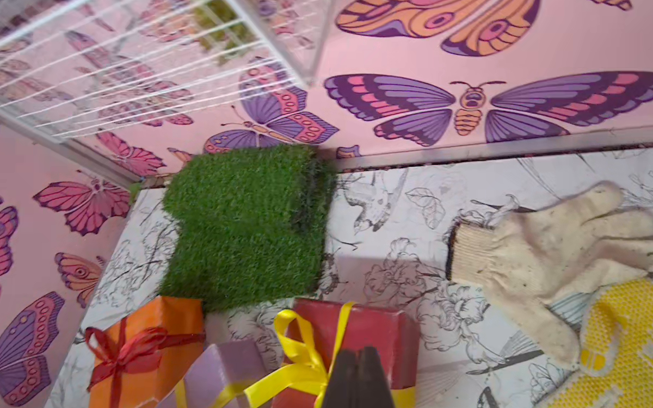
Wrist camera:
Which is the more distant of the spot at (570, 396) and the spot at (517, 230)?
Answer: the spot at (517, 230)
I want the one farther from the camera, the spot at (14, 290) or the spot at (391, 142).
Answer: the spot at (14, 290)
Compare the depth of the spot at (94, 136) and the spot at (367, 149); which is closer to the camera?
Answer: the spot at (367, 149)
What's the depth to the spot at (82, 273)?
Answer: 33.8 inches
